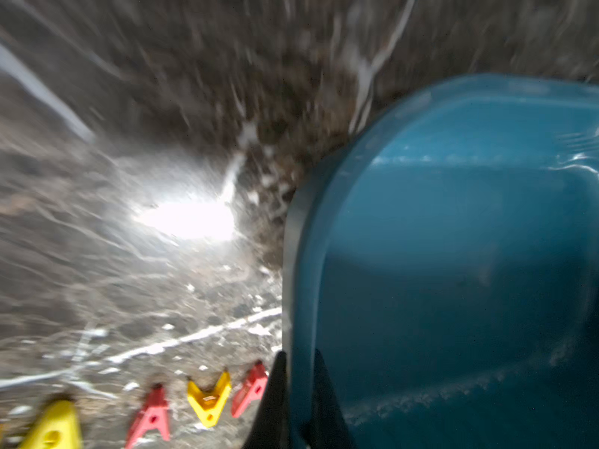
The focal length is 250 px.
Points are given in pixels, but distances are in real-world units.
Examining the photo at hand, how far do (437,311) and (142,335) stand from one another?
0.176 meters

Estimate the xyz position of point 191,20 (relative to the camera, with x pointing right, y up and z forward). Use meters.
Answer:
(-0.036, 0.064, 0.081)

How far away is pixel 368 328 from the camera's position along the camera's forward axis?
0.146 m

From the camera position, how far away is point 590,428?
148 mm

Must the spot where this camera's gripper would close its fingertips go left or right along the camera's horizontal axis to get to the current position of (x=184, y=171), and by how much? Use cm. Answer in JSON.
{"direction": "left", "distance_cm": 4.7}

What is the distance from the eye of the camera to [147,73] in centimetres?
8.5

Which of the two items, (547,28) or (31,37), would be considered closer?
(31,37)

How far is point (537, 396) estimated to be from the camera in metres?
0.166

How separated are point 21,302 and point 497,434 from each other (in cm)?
25.1

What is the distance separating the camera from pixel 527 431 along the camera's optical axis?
150 mm

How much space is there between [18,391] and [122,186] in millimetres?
135

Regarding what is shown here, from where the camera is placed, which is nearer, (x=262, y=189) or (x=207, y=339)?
(x=262, y=189)

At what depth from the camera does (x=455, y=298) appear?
158mm

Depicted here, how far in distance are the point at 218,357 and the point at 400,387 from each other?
4.87 inches

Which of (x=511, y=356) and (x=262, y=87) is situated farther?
(x=511, y=356)

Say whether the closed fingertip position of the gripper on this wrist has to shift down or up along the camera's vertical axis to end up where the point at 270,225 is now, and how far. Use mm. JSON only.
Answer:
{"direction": "up", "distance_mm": 48}

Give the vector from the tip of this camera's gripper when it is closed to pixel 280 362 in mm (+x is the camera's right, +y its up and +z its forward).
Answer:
(-4, 4, -10)

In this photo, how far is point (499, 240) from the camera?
15.7 centimetres

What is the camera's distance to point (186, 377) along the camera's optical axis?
7.22 inches

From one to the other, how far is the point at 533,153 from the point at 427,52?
0.084 meters

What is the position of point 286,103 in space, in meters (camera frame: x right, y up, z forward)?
(-0.006, 0.049, 0.107)

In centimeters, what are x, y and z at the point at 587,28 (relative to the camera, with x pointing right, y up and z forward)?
(16.5, 10.5, 14.6)

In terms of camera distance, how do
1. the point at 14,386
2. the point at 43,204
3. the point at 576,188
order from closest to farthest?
the point at 43,204, the point at 14,386, the point at 576,188

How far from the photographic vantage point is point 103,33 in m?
0.075

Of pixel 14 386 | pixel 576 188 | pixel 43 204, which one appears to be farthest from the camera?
pixel 576 188

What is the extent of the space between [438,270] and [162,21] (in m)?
0.168

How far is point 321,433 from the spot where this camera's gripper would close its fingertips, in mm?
37
